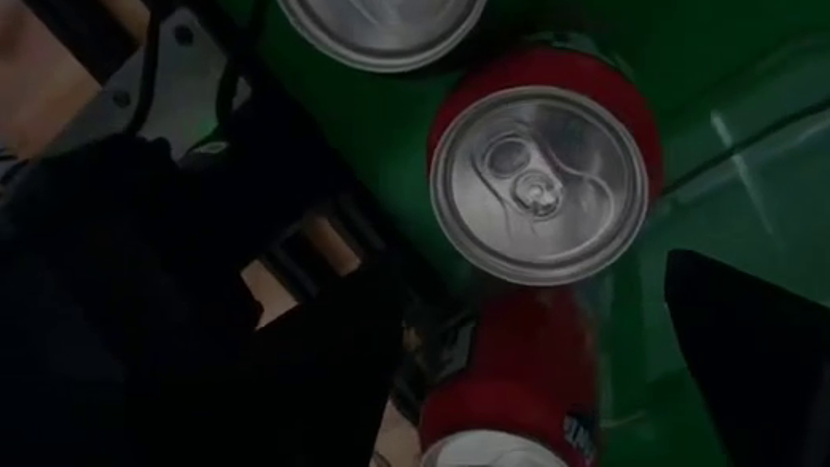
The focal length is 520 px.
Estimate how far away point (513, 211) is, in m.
0.136
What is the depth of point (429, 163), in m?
0.139
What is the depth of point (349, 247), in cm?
28.7
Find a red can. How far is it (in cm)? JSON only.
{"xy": [510, 405], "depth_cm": 17.1}
